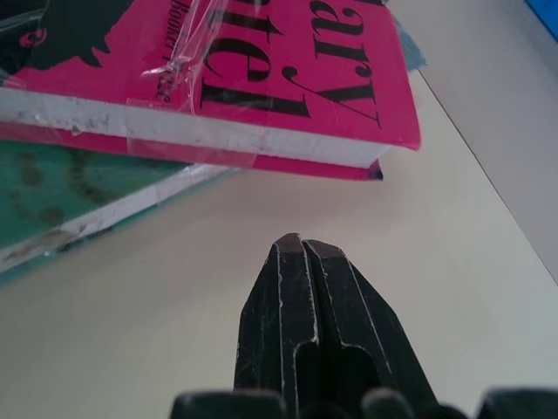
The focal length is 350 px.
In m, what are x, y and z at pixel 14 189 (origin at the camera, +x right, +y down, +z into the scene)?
(-0.092, -0.007, 0.120)

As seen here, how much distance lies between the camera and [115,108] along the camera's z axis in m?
0.11

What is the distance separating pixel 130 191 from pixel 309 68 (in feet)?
0.28

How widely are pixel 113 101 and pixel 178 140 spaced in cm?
2.5

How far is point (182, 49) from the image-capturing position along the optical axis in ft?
0.40

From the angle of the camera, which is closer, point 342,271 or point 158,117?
point 342,271

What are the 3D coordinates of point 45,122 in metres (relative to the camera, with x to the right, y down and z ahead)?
(-0.077, -0.029, 0.114)

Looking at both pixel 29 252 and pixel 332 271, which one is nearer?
pixel 332 271

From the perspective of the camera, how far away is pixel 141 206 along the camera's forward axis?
0.478 feet

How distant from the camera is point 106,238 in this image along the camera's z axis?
0.15m

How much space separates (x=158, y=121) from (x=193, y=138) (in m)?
0.01

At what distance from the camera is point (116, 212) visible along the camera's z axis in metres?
0.14

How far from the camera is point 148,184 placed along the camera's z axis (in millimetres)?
134

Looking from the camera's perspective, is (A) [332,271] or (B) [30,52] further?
(B) [30,52]

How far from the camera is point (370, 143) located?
133 mm

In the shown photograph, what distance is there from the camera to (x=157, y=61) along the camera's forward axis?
117 mm

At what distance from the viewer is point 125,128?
0.12 metres

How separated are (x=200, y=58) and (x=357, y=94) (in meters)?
0.06

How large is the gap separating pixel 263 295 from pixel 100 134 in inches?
3.56

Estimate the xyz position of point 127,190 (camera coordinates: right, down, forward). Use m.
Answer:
(-0.056, -0.007, 0.130)
